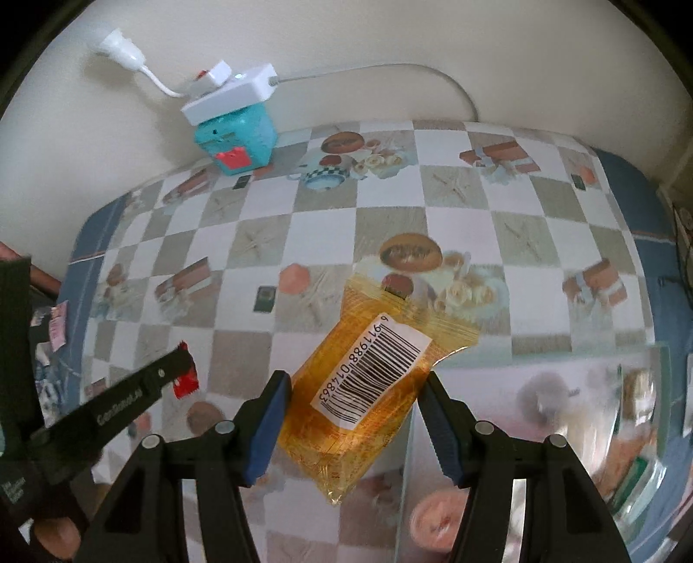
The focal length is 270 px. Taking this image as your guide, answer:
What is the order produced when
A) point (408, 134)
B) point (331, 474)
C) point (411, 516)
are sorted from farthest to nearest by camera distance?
point (408, 134) → point (411, 516) → point (331, 474)

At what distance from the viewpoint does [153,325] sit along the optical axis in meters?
0.25

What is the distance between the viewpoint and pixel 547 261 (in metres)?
0.20

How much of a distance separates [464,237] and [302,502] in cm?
26.8

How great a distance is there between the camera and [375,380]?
0.331 feet

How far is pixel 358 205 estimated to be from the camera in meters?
0.25

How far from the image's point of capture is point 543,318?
18.4cm

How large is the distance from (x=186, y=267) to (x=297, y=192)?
6.03 inches

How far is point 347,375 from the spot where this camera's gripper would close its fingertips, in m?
0.03

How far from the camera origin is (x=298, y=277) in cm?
23.3

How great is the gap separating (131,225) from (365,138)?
40.1 centimetres

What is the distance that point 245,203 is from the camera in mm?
278

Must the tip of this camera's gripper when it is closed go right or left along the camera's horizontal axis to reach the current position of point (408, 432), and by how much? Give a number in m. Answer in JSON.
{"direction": "right", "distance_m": 0.041}

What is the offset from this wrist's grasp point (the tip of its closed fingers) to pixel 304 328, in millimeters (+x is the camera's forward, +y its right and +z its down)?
(89, -40, -17)

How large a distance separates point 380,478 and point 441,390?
12.5cm

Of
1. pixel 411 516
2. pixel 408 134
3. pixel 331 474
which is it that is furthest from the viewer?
pixel 408 134

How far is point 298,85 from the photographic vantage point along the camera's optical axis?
0.24 metres

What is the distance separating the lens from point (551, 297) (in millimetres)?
188

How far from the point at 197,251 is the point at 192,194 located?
0.376 ft

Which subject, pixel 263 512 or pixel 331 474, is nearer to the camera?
pixel 331 474

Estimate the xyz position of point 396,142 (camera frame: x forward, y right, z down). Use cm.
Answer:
(26.9, 5.3, -19.2)

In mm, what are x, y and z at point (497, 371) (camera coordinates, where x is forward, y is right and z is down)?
(178, 112, 51)

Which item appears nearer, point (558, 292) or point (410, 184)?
point (558, 292)

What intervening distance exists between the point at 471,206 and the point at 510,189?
5.8 centimetres

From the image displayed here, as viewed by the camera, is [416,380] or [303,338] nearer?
[416,380]

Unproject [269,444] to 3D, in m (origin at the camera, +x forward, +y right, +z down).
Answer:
(0.082, -0.029, 0.049)

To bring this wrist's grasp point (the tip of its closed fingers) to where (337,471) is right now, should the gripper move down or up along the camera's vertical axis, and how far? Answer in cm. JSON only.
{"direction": "down", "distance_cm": 3.6}
